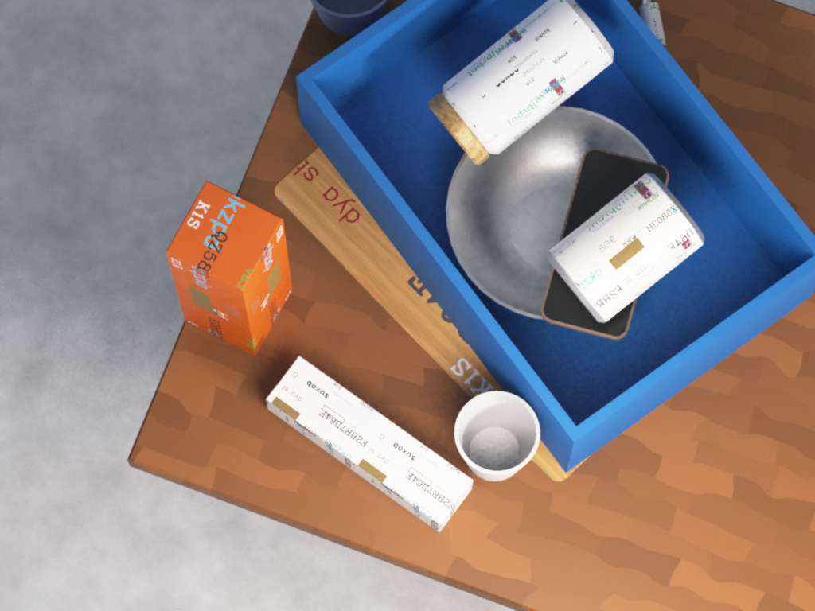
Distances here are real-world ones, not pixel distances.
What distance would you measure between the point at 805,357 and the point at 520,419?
0.838 ft

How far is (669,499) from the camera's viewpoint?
246.8cm

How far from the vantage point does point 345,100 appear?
100.23 inches

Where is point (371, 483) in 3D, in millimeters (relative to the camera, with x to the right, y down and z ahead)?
(-30, 148, 2468)

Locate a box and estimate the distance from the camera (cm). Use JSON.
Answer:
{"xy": [369, 444], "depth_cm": 244.1}

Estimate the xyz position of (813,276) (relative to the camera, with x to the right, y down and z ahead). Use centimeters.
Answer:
(33.2, -2.4, 242.6)

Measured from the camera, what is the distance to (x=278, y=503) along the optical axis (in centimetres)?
246.7

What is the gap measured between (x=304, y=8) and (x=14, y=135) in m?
0.344

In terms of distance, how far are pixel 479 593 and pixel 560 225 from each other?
321 mm

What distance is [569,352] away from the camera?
249.7 centimetres

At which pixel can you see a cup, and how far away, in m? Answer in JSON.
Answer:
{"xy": [497, 434], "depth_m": 2.478}

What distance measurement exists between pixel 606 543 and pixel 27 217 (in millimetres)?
967

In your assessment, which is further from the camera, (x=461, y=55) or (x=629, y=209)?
(x=461, y=55)

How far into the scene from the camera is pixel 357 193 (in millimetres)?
2522

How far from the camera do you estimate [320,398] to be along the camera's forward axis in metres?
2.451

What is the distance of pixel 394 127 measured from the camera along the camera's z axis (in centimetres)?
254.9

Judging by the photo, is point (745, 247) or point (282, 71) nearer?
point (745, 247)

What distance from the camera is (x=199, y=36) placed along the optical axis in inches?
127.38

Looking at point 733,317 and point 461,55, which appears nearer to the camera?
point 733,317
